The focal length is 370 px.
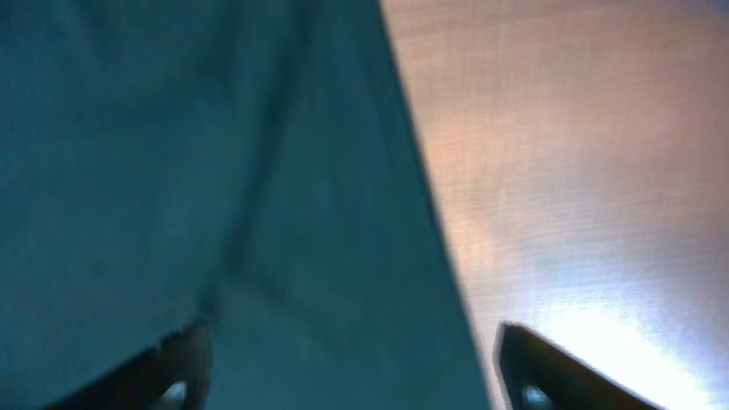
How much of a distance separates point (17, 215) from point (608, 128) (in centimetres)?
38.3

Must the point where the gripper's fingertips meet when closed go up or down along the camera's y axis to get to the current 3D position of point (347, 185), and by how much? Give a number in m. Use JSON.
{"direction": "up", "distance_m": 0.046}

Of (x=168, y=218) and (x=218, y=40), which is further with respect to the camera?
(x=168, y=218)

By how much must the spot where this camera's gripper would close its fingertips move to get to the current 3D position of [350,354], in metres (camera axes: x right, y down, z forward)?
(-0.007, 0.065, 0.150)

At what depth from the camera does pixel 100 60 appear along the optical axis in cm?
22.9

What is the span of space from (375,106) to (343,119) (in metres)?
0.020

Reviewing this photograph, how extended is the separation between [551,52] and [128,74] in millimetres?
254

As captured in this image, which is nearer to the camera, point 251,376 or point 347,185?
point 347,185

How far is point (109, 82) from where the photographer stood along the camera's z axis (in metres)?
0.231

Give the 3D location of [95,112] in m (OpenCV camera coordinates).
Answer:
(-0.171, -0.059, 0.235)

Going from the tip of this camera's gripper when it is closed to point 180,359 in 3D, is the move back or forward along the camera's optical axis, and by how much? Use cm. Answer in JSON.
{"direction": "back", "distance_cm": 2.0}

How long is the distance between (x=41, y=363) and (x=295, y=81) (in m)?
0.274

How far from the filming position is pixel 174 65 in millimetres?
226

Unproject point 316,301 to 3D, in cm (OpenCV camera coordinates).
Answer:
(-2.9, 6.4, 24.1)

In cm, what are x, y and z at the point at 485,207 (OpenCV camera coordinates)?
(7.5, 0.3, 22.3)

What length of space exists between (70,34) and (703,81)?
373 millimetres

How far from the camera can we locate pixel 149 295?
251 mm

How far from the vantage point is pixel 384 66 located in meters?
0.215

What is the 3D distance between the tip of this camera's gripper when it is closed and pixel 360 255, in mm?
139

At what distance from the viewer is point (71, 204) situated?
0.246 metres

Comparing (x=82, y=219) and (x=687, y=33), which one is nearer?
(x=687, y=33)

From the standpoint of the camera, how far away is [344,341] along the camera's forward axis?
244 millimetres

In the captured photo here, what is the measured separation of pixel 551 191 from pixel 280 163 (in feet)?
0.539

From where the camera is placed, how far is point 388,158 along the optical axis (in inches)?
8.79

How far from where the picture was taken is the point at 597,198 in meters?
0.216
